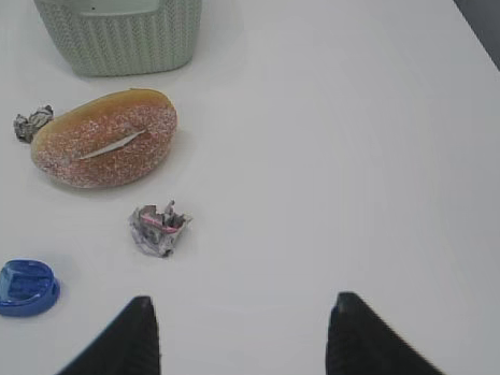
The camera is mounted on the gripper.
Seen from the camera, is the motion left or right when the hand shifts sideways from where the small paper scrap seen at (156, 230) is to where the bread seen at (68, 148) is?
1. left
2. right
=> 1
If the robot collected items in top-down order as shown in the photo, which of the bread seen at (68, 148) or the small paper scrap seen at (156, 230) would be collected later?
1. the bread
2. the small paper scrap
=> 2
To push the bread seen at (68, 148) off the nearer of the photo's left and right edges, which side of it do I poke, left or right?
1. left
2. right
=> 2
If the items were numbered upward starting from the bottom of the picture, which of the bread seen at (68, 148) or the small paper scrap seen at (156, 230) gets the larger number?
1. the bread
2. the small paper scrap
=> 1
